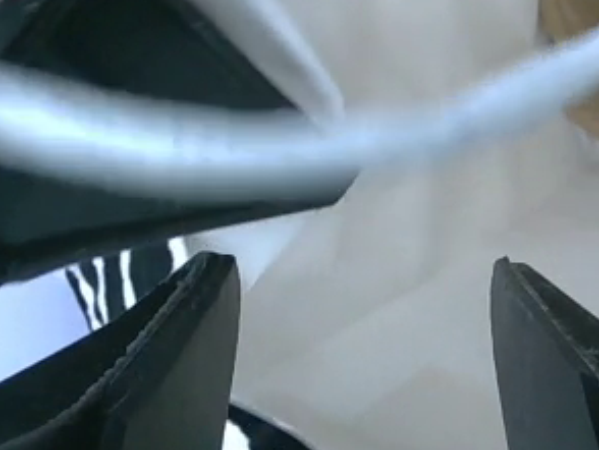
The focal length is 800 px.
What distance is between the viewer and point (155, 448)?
0.096 meters

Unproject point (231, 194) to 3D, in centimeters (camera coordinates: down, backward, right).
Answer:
(-0.7, -17.2, -1.4)

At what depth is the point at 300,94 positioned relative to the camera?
0.177 m

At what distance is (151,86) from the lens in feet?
0.511

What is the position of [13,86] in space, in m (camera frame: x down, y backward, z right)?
(-0.023, -0.136, -0.047)

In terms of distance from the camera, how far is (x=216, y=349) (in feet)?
0.428

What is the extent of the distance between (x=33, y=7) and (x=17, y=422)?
0.239ft

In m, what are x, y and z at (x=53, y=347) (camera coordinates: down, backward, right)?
(0.112, -0.778, -0.226)

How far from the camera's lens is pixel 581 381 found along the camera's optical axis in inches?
3.31

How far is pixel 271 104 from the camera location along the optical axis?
17.0cm

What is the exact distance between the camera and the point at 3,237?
15.1 centimetres

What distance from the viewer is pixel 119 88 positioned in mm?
153

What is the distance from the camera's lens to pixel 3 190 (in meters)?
0.149
